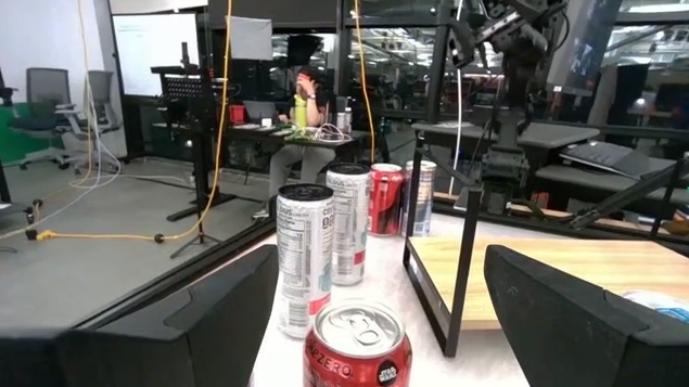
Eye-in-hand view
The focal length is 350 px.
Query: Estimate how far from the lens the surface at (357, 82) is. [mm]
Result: 3620
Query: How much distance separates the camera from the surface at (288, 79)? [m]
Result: 3.625
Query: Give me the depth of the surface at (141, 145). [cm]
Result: 464.8
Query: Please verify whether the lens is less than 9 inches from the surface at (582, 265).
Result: no
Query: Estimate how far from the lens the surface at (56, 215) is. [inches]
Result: 115.1
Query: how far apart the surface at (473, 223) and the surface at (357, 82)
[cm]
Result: 351.5
